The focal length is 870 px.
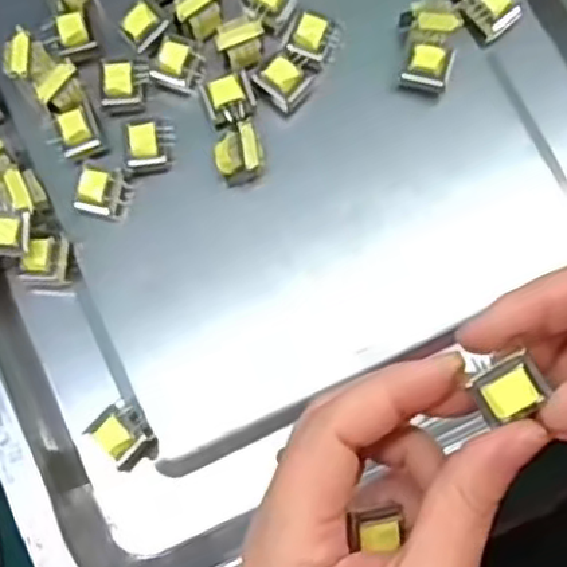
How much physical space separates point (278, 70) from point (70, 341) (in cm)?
13.5

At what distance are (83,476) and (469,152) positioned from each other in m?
0.199

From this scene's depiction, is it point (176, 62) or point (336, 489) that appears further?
point (176, 62)

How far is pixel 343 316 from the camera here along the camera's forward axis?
34.6cm

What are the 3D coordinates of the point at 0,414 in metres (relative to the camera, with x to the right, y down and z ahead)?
(-0.103, 0.048, 0.317)

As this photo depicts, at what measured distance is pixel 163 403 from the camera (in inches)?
13.26

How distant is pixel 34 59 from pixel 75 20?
0.023m

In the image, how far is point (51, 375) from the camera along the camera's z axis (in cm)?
33.8

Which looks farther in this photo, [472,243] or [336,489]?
[472,243]

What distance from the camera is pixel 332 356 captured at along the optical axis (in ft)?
1.128

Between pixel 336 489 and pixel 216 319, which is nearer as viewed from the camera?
pixel 336 489

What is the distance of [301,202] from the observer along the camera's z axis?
1.155 ft

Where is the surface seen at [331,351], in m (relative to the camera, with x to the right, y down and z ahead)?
(0.019, 0.027, 0.344)

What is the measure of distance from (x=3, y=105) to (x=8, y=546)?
0.579 feet

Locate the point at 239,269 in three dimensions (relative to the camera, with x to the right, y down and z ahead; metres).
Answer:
(-0.017, -0.006, 0.349)

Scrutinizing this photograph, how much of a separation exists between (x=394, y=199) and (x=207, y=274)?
0.266ft

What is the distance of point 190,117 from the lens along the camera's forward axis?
14.18 inches

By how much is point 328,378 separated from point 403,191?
0.081m

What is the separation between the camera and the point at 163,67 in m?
0.349

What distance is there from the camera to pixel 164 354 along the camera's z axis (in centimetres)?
34.1

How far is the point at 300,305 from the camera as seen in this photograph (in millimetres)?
346
